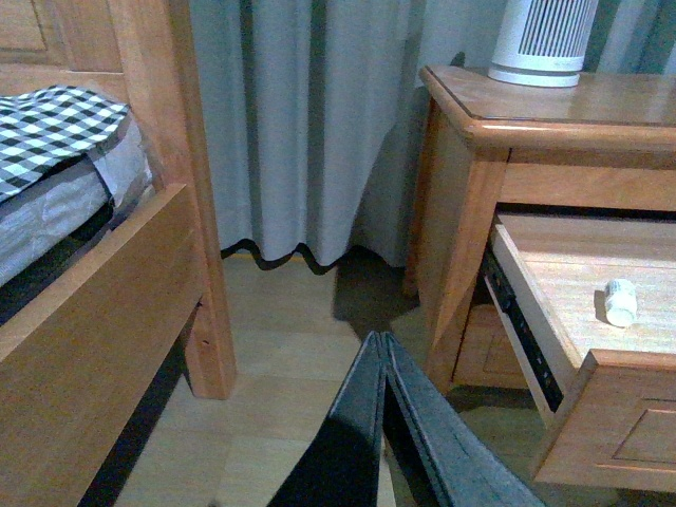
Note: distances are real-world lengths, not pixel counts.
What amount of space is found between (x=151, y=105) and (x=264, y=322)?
54.1 cm

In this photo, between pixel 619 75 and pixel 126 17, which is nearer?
pixel 126 17

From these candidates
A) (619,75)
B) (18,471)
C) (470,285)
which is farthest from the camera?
(619,75)

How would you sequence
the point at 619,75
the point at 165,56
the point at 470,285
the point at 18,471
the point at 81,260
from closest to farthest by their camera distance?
the point at 18,471 → the point at 81,260 → the point at 165,56 → the point at 470,285 → the point at 619,75

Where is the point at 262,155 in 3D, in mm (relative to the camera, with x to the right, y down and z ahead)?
(-160, -220, 895)

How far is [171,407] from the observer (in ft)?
2.287

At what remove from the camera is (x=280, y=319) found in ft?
2.959

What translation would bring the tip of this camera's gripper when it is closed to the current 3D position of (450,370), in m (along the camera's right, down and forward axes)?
(0.149, 0.134, 0.488)

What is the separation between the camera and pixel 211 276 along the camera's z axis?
57.3 centimetres

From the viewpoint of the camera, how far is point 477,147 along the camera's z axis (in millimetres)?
436

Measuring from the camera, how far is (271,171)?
0.911 metres

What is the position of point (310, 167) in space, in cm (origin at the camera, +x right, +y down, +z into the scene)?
(-6.2, -20.6, 94.1)

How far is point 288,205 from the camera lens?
3.229ft

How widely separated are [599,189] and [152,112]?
49.1cm

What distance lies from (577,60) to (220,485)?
783 mm

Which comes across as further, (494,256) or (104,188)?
(494,256)

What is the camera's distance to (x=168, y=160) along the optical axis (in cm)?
47.4

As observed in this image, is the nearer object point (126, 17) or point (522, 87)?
point (126, 17)

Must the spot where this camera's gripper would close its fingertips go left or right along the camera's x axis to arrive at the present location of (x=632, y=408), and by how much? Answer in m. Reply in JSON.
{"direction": "right", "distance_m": 0.183}

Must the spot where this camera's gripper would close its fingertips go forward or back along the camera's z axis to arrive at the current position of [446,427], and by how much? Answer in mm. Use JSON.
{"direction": "back", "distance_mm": 33}

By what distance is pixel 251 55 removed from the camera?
2.637 feet

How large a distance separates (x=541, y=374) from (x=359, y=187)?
27.24 inches

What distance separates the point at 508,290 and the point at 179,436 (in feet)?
1.752

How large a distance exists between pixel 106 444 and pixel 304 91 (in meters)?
0.709

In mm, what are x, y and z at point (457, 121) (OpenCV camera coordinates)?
(128, -147, 447)

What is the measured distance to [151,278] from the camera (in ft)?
1.384

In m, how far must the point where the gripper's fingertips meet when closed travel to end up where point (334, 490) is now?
0.047
